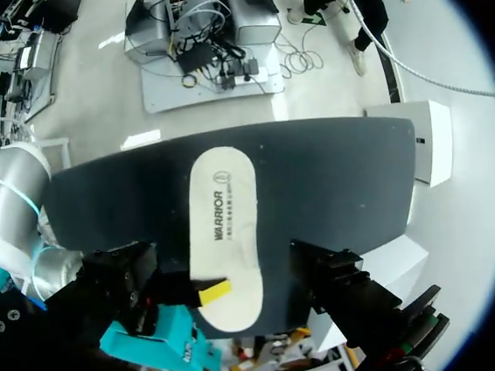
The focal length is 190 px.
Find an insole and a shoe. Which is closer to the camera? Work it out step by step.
Insole: pixel (222, 193), depth: about 18.1 cm
Shoe: pixel (357, 55), depth: about 83.8 cm
Compare the depths: 18.1 < 83.8
Closer: insole
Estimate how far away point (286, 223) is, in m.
0.371
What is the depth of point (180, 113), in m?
1.010
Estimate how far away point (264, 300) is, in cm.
43.0
